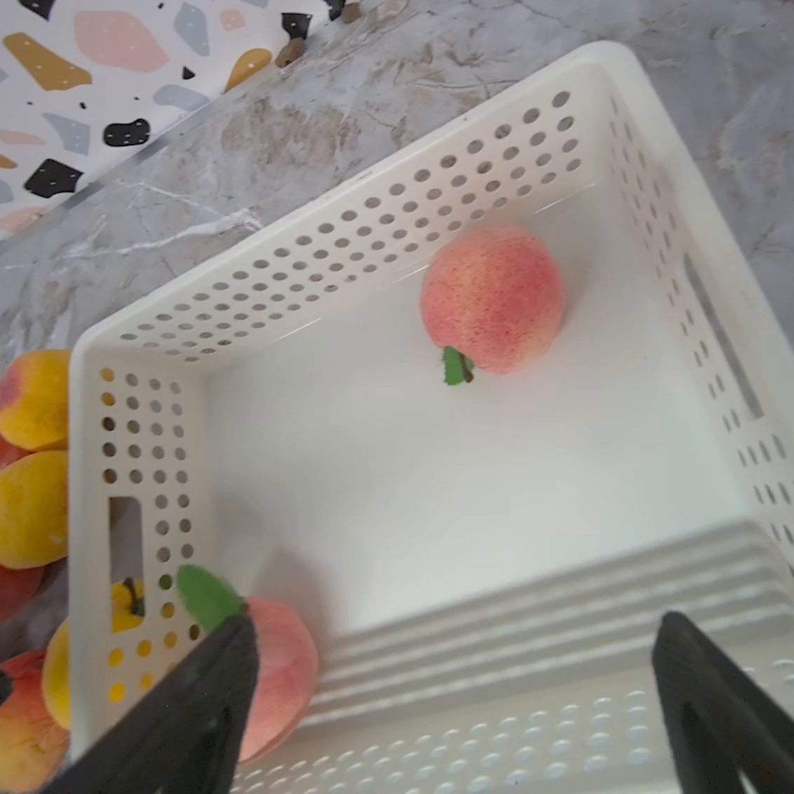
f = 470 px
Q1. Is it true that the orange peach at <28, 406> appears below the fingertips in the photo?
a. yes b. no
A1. b. no

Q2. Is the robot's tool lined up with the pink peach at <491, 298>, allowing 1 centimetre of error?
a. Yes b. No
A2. b. No

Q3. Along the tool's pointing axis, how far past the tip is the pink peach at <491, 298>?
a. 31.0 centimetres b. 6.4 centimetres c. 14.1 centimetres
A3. c. 14.1 centimetres

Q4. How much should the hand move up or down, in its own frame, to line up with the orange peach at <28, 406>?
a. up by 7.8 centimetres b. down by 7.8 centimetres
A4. b. down by 7.8 centimetres

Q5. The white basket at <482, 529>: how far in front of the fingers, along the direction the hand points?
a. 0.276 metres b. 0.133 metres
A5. b. 0.133 metres

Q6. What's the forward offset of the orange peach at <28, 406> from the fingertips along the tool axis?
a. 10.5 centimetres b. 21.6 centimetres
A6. b. 21.6 centimetres

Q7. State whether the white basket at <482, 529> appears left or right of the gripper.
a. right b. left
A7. a. right

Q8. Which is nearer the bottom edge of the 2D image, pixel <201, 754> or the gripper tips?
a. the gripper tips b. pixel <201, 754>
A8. b. pixel <201, 754>

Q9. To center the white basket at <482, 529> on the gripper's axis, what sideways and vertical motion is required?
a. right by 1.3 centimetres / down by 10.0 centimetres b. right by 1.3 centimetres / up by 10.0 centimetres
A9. a. right by 1.3 centimetres / down by 10.0 centimetres

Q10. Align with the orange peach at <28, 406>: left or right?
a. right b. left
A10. b. left

